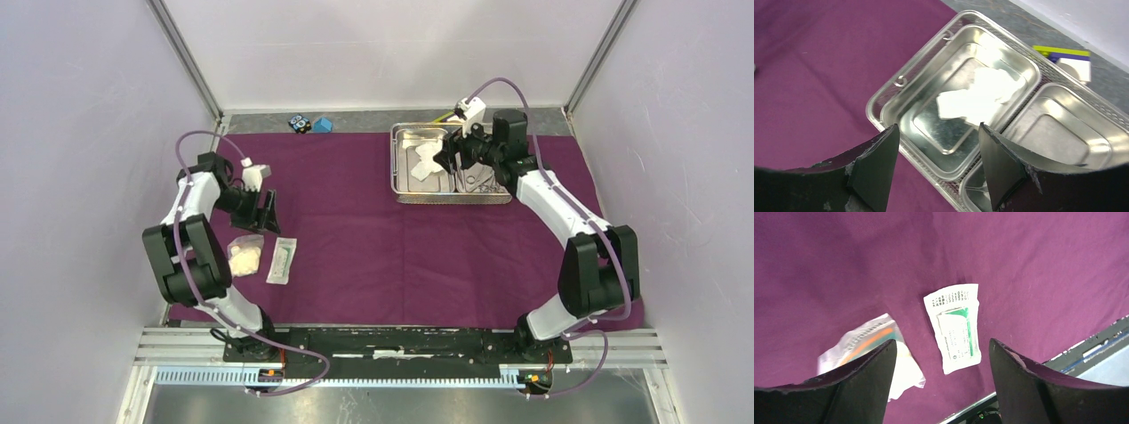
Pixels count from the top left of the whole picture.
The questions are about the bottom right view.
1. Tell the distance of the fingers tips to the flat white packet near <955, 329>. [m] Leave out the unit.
0.079
